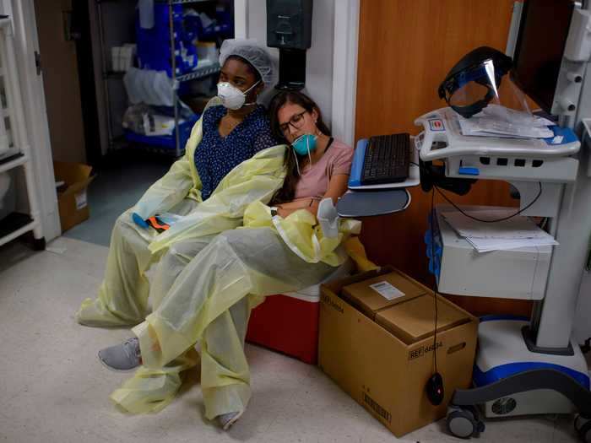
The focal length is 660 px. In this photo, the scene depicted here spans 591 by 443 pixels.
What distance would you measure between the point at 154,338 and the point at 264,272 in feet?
1.36

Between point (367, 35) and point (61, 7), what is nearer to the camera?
point (367, 35)

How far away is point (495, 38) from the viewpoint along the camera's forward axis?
2283 millimetres

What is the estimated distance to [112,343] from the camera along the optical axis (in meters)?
2.58

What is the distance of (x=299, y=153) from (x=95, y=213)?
176cm

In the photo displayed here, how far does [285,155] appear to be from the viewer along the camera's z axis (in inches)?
95.0

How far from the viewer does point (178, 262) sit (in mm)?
2223

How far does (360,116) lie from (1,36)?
161 centimetres

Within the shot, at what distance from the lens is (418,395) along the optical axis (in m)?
2.07

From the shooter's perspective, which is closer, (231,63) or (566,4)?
(566,4)

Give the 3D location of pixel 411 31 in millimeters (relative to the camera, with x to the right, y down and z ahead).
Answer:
(419, -686, 2375)

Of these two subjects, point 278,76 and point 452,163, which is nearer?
point 452,163

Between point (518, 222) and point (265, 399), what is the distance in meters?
1.03

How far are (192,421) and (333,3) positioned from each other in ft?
5.10

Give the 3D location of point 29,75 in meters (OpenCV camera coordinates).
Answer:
(-1.24, -0.68, 3.07)

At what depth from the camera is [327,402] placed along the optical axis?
2.26m

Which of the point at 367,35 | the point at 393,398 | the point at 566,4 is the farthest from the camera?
the point at 367,35

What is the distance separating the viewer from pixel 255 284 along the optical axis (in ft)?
7.07

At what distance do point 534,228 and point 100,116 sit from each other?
3170 millimetres

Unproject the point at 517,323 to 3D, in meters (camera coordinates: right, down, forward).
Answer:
(0.78, 0.36, 2.31)

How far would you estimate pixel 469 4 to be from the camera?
2.27 m

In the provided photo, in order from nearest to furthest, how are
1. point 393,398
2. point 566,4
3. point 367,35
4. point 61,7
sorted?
point 566,4
point 393,398
point 367,35
point 61,7

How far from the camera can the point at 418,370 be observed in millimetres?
2023
